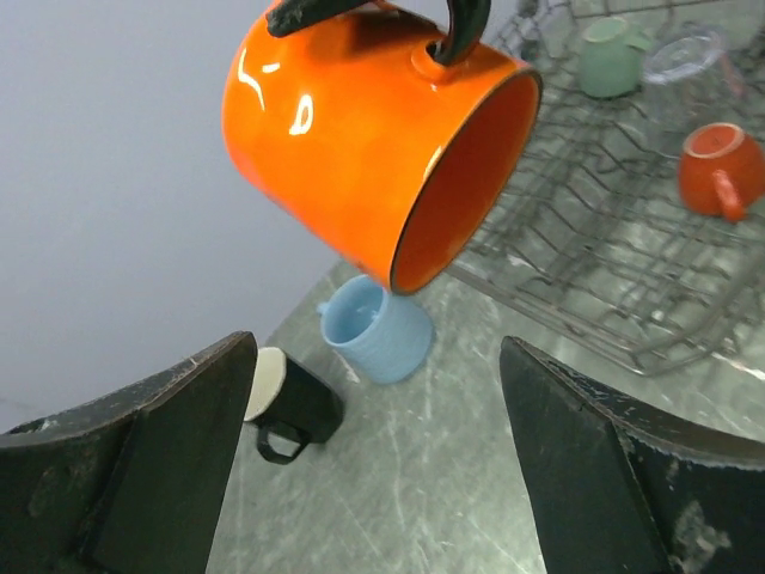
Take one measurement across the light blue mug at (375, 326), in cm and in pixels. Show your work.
Physical size: about 12.6 cm
Opposite edges: (336, 291), (419, 366)
Apparent size = sqrt((419 - 336)^2 + (366 - 291)^2) = 112 px
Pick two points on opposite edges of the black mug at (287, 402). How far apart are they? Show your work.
Physical size: about 9.2 cm
Opposite edges: (257, 444), (310, 372)
Apparent size = sqrt((310 - 257)^2 + (444 - 372)^2) = 89 px
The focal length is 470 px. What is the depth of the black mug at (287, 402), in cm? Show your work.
Distance = focal length * physical size / apparent size = 470 * 9.2 / 89 = 48.6 cm
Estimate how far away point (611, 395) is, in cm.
10.4
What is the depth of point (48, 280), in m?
0.559
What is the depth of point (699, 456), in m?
0.067
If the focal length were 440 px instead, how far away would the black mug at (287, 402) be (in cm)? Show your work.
Distance = focal length * physical size / apparent size = 440 * 9.2 / 89 = 45.5 cm
